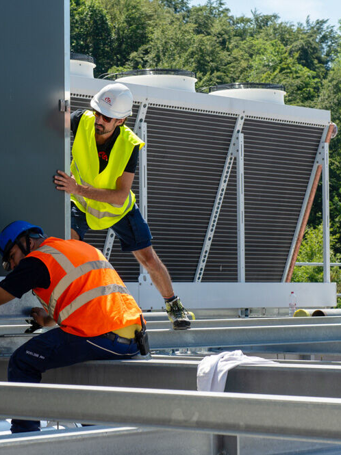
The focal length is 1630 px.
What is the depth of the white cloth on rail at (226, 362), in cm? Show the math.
Edge pixels: (196, 384), (277, 363)
Actual span ~ 37.5 cm
Span in pixels = sqrt((277 - 196)**2 + (384 - 363)**2) = 84 px
Distance = focal length * actual span / span in pixels = 1630 * 37.5 / 84 = 727.7 cm
